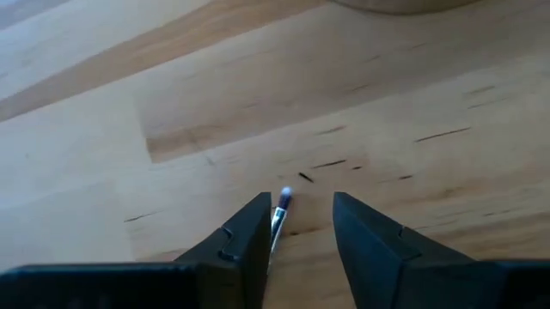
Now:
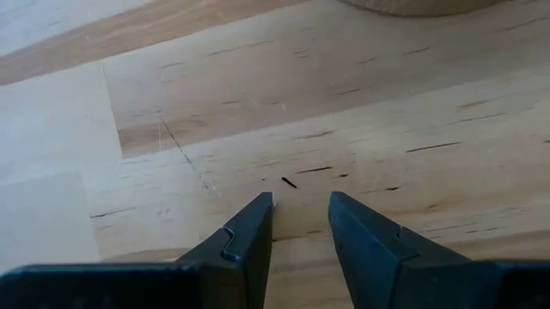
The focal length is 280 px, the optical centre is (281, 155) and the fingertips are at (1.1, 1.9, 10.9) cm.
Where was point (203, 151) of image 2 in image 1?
[224, 153]
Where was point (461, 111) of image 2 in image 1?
[468, 98]
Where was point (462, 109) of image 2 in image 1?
[470, 96]
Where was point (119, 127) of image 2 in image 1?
[146, 135]
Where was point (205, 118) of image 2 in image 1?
[223, 123]
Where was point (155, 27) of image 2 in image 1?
[174, 44]
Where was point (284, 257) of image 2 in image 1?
[304, 250]
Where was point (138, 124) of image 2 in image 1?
[164, 132]
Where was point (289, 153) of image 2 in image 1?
[303, 150]
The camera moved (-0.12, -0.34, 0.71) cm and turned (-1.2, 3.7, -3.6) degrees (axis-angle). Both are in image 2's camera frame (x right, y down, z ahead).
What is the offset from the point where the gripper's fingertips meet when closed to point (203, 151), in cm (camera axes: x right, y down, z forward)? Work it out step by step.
Same point in image 1: (224, 153)
Lens distortion: small
With the camera's turn undone = (224, 153) rotated by (1.2, -3.7, 3.6) degrees = (205, 143)
Disparity in y = 143 - 151 = -8 px, too small to triangulate
Depth by eye ≈ 11.4 cm
Right of the camera = (x - centre x) * depth / focal length = (203 - 281) * 11.4 / 280 = -3.2 cm
Down from the camera = (y - centre y) * depth / focal length = (151 - 155) * 11.4 / 280 = -0.2 cm
Offset = (right, down, depth) - fingertips = (-3.2, -0.2, 11.4) - (1.1, 1.9, 10.9) = (-4.3, -2.1, 0.5) cm
Between the fingers? maybe
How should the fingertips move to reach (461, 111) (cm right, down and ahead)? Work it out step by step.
Same point in image 1: (468, 98)
Lens distortion: small
With the camera's turn undone = (468, 98) rotated by (1.2, -3.7, 3.6) degrees = (447, 105)
Disparity in x = 447 - 461 = -14 px
Pixels from centre = 447 - 281 = 166 px
Depth = (focal length * move right - pixels from centre * move ahead) / disparity = (280 * (-0.12) - 166 * 0.71) / (-14) = (-33.6 - 117.86) / (-14) = -151.46 / (-14) = 10.8 cm
Right of the camera = (x - centre x) * depth / focal length = (461 - 281) * 10.8 / 280 = 6.9 cm
Down from the camera = (y - centre y) * depth / focal length = (111 - 155) * 10.8 / 280 = -1.7 cm
Offset = (right, down, depth) - fingertips = (6.9, -1.7, 10.8) - (1.1, 1.9, 10.9) = (5.8, -3.6, -0.1) cm
Between the fingers? no
